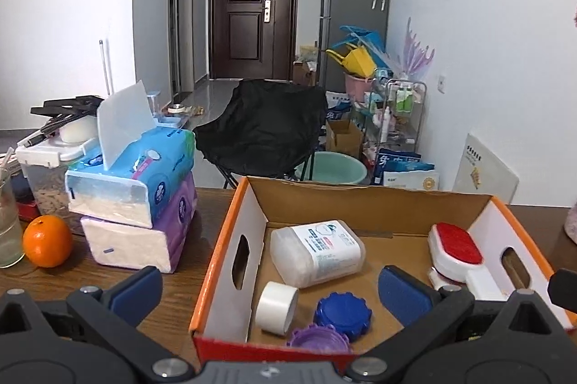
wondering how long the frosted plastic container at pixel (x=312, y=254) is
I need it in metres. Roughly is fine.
0.09 metres

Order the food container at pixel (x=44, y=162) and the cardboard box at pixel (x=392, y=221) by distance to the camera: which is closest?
the food container

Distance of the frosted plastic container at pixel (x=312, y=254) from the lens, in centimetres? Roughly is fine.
33 centimetres

